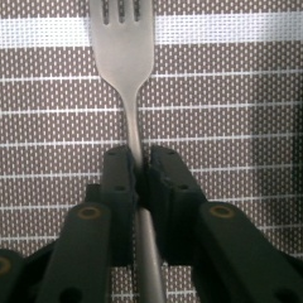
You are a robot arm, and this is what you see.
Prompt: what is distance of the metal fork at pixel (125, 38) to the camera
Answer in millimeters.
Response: I'd say 103 millimeters.

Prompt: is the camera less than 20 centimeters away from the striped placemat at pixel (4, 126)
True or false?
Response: true

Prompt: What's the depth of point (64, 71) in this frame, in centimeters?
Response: Approximately 10.3 centimeters.

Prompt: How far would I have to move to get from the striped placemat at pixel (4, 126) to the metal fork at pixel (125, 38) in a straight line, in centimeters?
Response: Around 5.8 centimeters.

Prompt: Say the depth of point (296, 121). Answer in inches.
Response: Maybe 4.7 inches.

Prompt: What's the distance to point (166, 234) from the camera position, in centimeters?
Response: It's 7.7 centimeters away.

